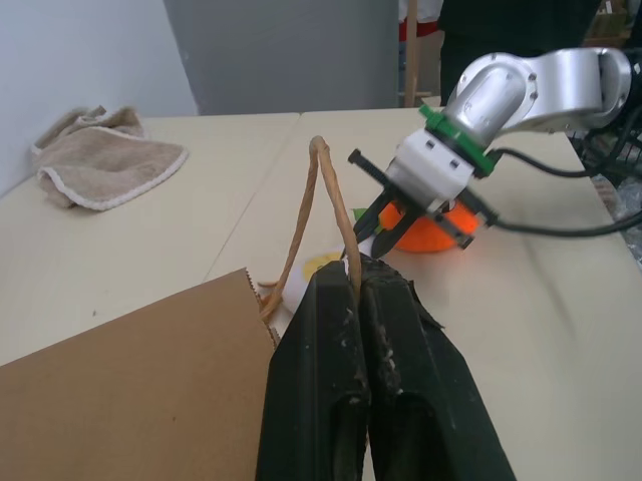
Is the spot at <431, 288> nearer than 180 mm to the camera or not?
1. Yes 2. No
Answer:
2.
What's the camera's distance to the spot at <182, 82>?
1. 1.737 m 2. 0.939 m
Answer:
2.
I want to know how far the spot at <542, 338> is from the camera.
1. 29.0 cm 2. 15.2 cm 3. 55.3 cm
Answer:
1.
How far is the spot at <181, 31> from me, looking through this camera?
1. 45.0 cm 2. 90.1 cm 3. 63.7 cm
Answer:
2.
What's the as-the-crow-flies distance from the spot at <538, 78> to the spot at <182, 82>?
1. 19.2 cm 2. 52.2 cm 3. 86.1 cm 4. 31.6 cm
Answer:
3.
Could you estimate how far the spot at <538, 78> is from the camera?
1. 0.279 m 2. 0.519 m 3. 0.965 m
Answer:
1.
